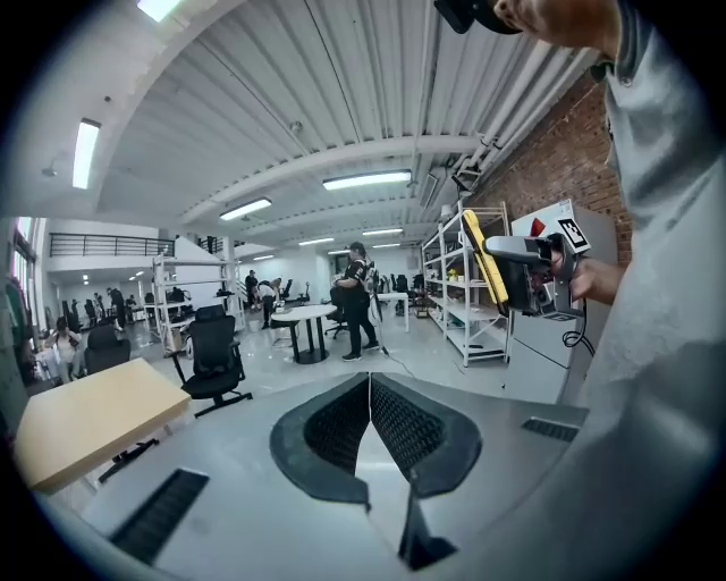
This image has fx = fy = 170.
1. i need the depth for point (x=397, y=143)
Use meters. Digits only.
1.76
2. distance from camera to point (x=398, y=372) in meters? Digits only.
2.08
3. What depth does the camera see point (x=446, y=369) at in meters? Digits only.
2.00
4. Find which of point (x=506, y=226) and the knife seen at (x=486, y=260) lies farther from the camera.
point (x=506, y=226)
5. Does point (x=470, y=159) fall at a range of less than 3 m from the camera?
yes
6. What's the camera's distance to point (x=371, y=365) in meters? Digits only.
2.31
